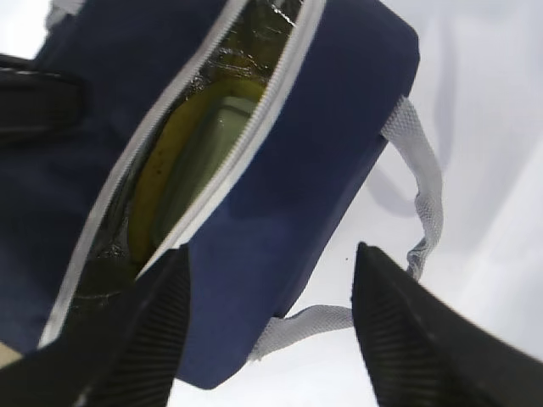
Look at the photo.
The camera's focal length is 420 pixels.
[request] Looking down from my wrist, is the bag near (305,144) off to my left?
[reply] no
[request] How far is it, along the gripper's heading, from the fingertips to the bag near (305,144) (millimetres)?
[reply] around 50 millimetres
